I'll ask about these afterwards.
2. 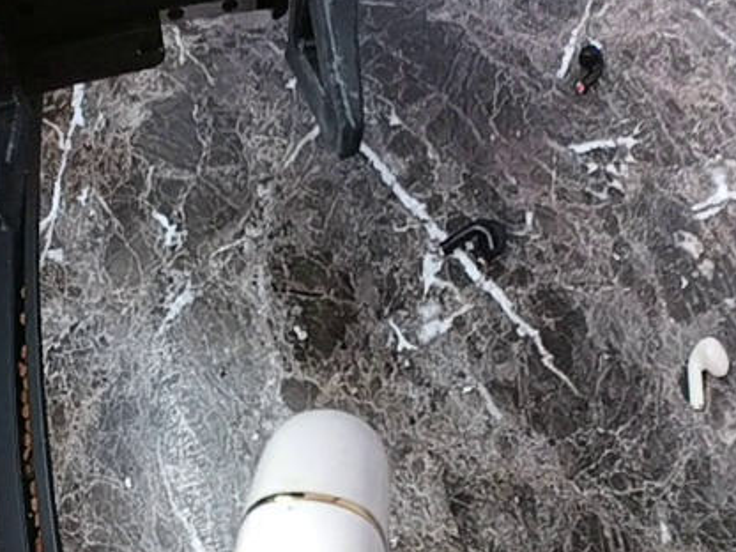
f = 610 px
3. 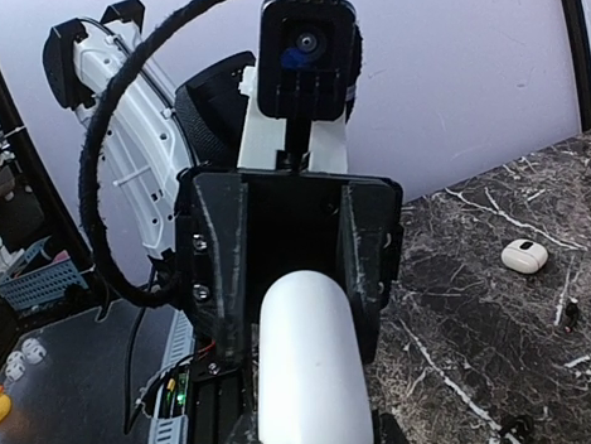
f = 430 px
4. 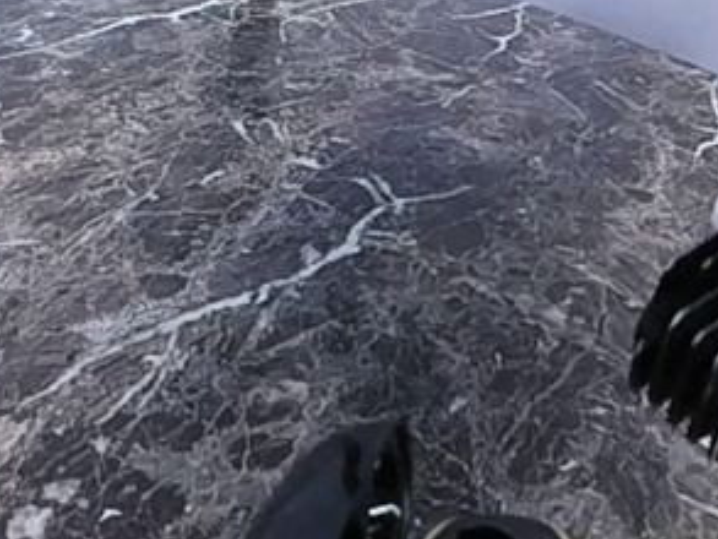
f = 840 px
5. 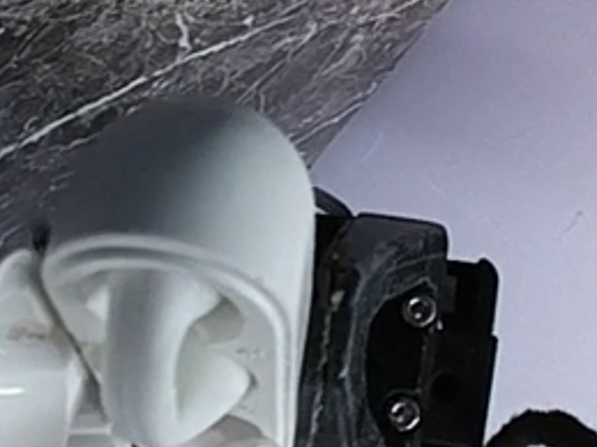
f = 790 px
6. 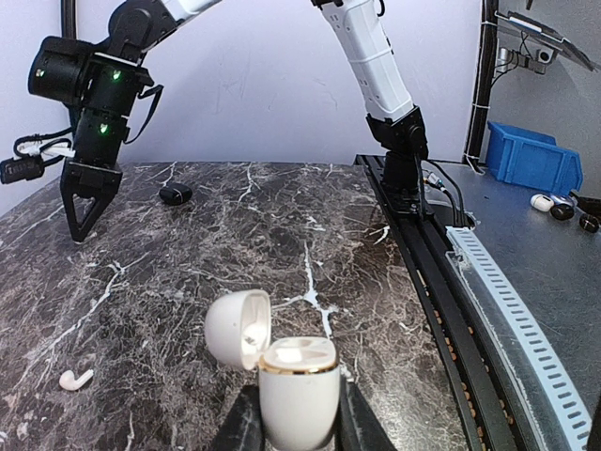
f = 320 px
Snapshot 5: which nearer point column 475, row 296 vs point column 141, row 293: point column 141, row 293
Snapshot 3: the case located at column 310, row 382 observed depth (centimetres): 8.3
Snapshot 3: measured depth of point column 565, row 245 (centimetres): 45.9
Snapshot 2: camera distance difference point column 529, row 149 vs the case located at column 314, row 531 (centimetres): 23.4
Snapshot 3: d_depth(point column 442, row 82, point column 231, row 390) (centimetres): 21.9
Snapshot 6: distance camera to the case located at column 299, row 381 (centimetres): 7.1
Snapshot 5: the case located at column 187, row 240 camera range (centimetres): 6.8
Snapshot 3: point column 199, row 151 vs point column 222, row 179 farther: point column 199, row 151
